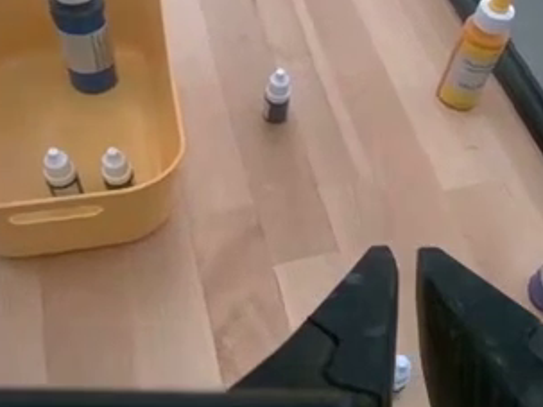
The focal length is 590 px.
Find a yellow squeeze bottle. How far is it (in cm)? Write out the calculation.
Position in the image: (481, 45)
Edges: (461, 32), (503, 53)
Apparent size = √((503 - 461)² + (53 - 32)²) = 47 px
True size ≈ 3.6 cm
Distance from the camera = focal length × true size / apparent size = 590 × 3.6 / 47 = 45.2 cm
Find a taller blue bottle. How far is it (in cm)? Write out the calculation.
Position in the image: (83, 25)
Edges: (56, 27), (106, 18)
Apparent size = √((106 - 56)² + (27 - 18)²) = 51 px
True size ≈ 3.3 cm
Distance from the camera = focal length × true size / apparent size = 590 × 3.3 / 51 = 38.2 cm
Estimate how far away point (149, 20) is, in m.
0.435
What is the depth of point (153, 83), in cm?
44.4
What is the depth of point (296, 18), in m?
0.528
